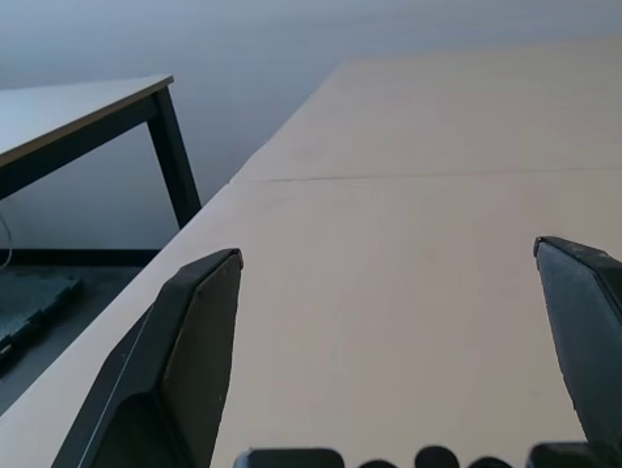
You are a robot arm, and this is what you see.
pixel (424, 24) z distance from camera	1.10 m
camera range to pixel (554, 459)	0.06 m
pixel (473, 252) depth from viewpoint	0.33 m
